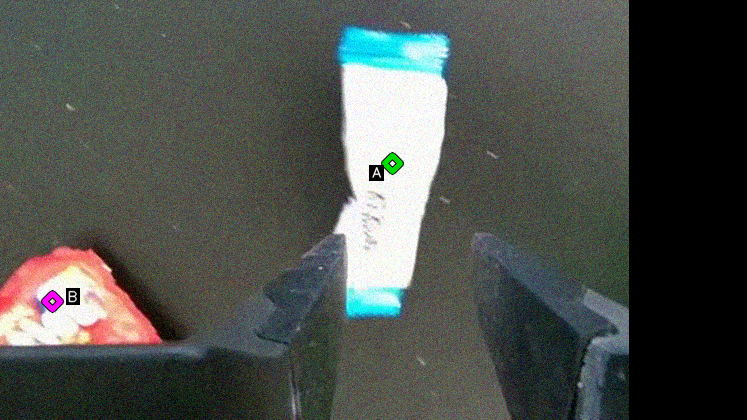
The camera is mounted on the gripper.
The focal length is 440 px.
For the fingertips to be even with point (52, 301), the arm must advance 33 millimetres.
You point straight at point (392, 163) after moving 5 millimetres to the left and 12 millimetres up.
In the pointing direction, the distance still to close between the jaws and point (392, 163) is 32 millimetres.
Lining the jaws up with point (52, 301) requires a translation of 126 millimetres to the left and 40 millimetres down.
